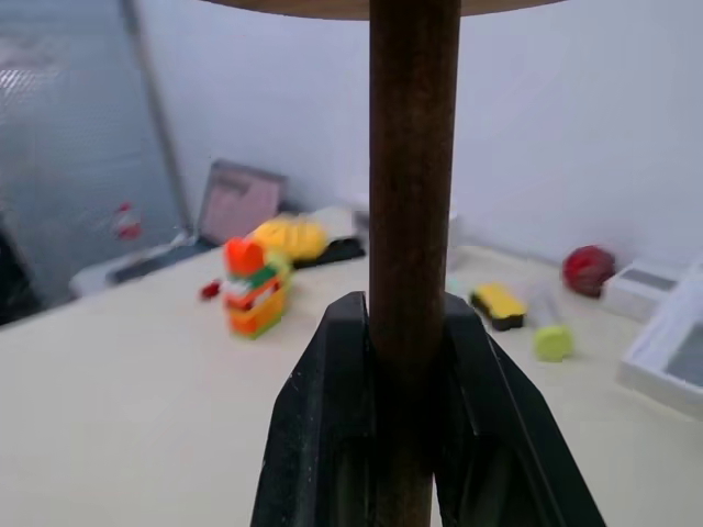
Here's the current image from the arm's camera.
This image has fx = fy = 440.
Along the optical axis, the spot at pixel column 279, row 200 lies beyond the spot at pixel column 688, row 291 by 56.1 cm.
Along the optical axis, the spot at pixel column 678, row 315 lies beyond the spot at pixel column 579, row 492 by 33.4 cm.
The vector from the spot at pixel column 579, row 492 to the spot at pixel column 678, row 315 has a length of 43.1 cm.
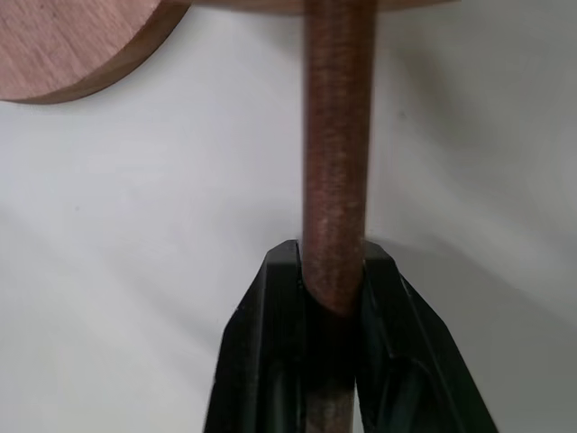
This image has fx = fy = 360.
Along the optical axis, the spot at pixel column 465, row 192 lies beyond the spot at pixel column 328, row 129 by 3.3 cm.
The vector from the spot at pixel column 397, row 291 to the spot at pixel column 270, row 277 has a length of 2.4 cm.
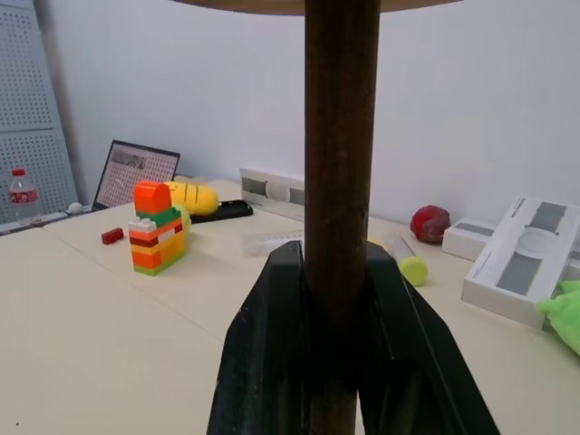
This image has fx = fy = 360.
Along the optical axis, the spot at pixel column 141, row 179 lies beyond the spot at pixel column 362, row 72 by 93.9 cm.
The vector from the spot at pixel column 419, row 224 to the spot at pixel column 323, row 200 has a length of 52.5 cm.
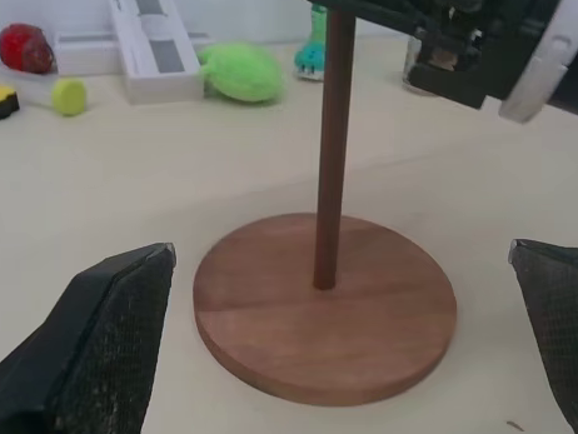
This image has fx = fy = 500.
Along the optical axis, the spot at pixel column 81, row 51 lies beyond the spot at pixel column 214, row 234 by 25.4 cm.
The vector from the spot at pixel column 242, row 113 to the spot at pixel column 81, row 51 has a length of 22.3 cm.
